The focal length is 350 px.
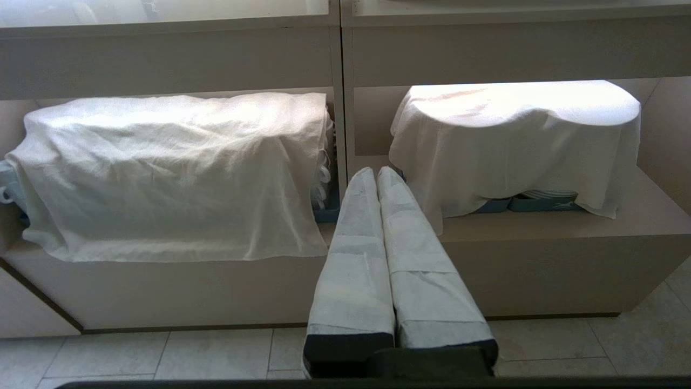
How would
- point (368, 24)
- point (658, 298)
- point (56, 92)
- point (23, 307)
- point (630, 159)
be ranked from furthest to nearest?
point (658, 298)
point (23, 307)
point (630, 159)
point (56, 92)
point (368, 24)

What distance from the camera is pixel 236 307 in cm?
100.8

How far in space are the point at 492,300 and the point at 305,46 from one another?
0.87 m

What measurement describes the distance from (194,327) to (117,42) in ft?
2.87

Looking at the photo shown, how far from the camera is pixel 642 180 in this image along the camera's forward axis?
0.95 m

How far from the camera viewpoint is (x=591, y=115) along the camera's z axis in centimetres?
73.4

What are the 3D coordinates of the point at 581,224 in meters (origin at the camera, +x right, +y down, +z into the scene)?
(0.571, 0.059, 0.854)

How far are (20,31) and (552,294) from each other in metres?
1.26

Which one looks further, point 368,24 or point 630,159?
point 630,159

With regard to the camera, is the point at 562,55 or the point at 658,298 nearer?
the point at 562,55

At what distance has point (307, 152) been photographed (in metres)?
0.79

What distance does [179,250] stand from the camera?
0.82 m

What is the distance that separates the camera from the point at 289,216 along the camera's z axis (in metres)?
0.80

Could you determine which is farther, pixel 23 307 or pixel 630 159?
pixel 23 307

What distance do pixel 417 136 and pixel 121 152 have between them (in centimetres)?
68.1

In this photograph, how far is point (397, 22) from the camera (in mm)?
479

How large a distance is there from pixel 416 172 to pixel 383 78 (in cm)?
35.1

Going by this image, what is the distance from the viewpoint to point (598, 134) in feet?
2.36

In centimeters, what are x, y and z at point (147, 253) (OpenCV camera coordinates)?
(-47.3, 12.6, 82.6)

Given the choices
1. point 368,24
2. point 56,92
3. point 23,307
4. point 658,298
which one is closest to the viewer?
point 368,24

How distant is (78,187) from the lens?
2.664 ft

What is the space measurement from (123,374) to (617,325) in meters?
1.50

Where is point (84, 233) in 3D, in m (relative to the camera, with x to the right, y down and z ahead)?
(-0.635, 0.079, 0.843)
